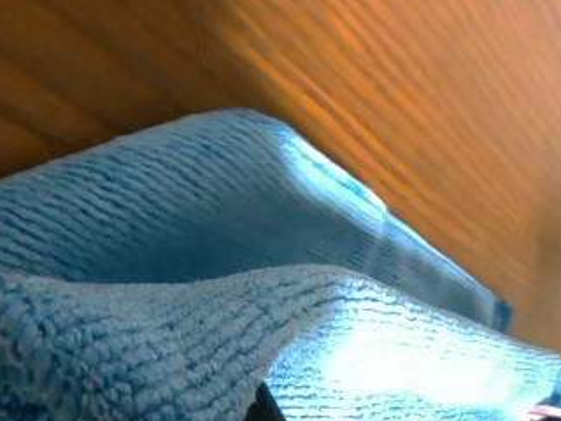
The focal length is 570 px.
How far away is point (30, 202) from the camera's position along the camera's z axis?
0.099 meters

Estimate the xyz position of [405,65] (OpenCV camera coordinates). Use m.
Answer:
(0.044, -0.052, 0.207)

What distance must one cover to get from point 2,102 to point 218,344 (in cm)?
6.0

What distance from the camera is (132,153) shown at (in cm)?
11.5

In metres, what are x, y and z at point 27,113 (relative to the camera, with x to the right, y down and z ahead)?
(-0.049, -0.019, 0.103)

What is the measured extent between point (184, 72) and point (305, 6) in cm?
4.8

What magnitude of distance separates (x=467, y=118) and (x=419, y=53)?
0.053 m

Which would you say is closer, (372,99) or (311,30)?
(311,30)

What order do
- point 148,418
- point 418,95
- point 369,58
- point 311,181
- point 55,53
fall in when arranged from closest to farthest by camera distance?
point 148,418, point 55,53, point 311,181, point 369,58, point 418,95

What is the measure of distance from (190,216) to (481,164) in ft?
0.607

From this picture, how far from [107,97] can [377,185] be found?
0.381 ft

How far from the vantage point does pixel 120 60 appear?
11.7cm

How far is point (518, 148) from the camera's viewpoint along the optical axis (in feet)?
1.003

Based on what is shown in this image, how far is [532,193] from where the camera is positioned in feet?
1.098

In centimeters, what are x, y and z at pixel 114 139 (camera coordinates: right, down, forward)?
(-3.5, -1.5, 11.6)

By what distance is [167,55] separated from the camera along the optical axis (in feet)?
0.414

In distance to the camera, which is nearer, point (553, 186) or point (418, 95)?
point (418, 95)

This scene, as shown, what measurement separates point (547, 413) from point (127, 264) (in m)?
0.219

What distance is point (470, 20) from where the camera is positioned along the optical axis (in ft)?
0.786

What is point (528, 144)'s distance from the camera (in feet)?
1.035

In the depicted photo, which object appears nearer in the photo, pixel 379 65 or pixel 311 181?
pixel 311 181

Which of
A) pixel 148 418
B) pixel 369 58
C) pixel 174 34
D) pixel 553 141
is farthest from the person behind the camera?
pixel 553 141

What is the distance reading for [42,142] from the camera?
107 mm
